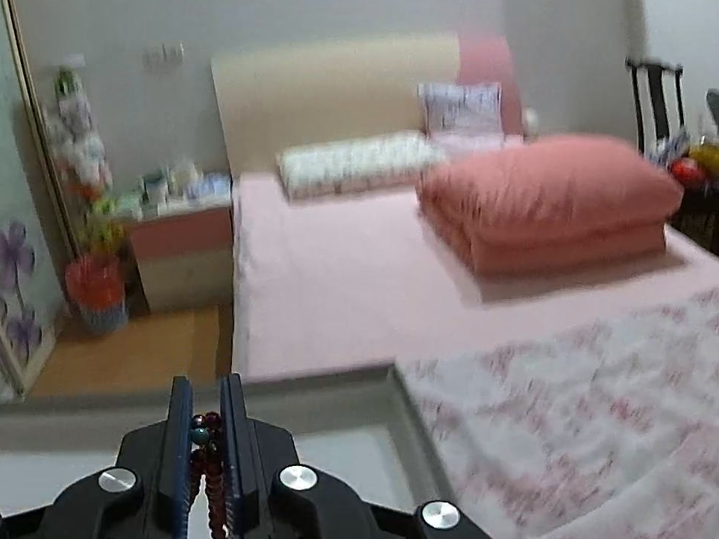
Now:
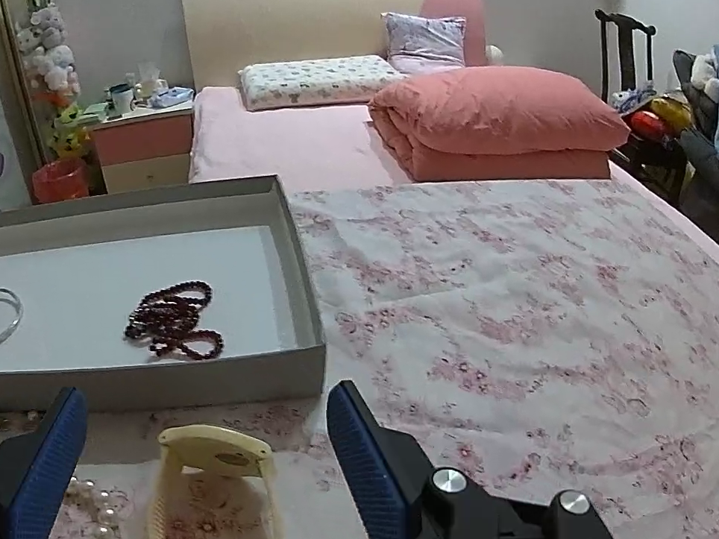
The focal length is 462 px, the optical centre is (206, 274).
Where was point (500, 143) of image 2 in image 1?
[560, 229]
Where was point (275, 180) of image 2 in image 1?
[392, 365]
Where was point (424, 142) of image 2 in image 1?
[484, 236]
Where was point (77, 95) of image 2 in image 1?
[110, 188]
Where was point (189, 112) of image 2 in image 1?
[228, 206]
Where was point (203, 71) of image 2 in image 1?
[239, 157]
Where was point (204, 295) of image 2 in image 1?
out of view
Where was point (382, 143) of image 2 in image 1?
[435, 235]
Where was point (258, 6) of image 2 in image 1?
[292, 88]
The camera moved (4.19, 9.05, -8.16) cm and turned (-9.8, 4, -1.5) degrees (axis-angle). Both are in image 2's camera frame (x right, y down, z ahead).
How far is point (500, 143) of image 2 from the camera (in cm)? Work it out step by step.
In image 1: (560, 229)
Lens distortion: too large to triangulate
Depth ≈ 92.1 cm
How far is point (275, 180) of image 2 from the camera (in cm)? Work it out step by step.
In image 1: (392, 365)
Lens distortion: too large to triangulate
Depth ≈ 36.8 cm
